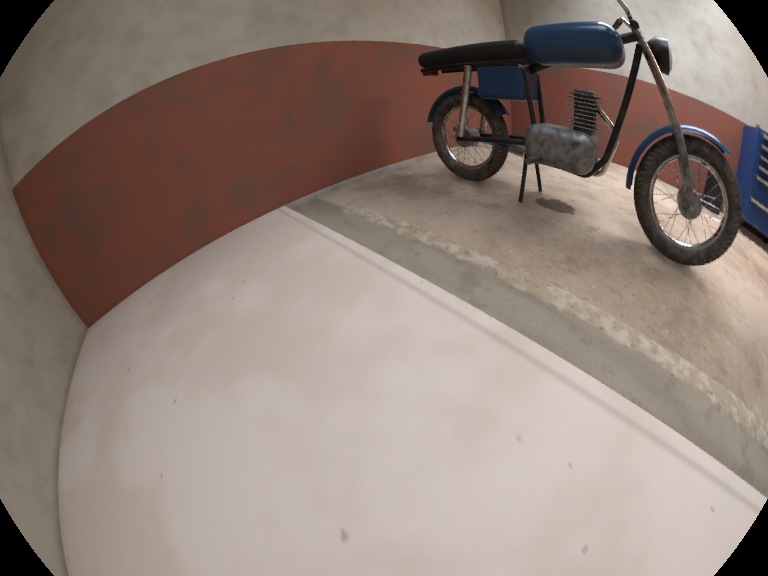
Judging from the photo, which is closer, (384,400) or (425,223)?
(384,400)

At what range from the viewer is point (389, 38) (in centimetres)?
126.8

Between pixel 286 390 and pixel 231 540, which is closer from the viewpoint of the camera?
pixel 231 540

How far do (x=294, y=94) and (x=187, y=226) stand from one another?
94.2cm

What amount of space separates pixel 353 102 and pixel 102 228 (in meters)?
1.650

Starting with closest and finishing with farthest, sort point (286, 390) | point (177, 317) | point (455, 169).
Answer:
point (286, 390), point (177, 317), point (455, 169)

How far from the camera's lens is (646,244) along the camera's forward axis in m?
0.746

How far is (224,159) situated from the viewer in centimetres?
110.0

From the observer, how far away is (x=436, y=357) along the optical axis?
0.519 metres

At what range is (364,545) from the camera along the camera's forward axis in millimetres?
258

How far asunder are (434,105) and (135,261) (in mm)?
1945

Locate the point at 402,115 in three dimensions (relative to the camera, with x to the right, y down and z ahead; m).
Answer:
(0.137, -1.278, 1.666)

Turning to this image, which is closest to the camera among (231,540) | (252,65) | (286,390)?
(231,540)

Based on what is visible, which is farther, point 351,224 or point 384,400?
point 351,224

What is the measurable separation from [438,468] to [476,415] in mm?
116

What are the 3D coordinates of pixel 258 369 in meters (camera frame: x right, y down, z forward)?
(-0.294, 0.191, 0.551)

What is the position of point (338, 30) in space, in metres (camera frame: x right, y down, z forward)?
(-0.282, -1.593, 1.061)

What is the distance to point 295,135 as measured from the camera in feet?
4.234

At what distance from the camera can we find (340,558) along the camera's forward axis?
24.1cm

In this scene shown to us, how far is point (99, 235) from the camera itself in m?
0.762

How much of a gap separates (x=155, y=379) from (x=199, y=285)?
46.5 cm

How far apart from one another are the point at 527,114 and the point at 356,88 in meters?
2.272

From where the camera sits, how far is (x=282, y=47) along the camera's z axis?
3.123 feet
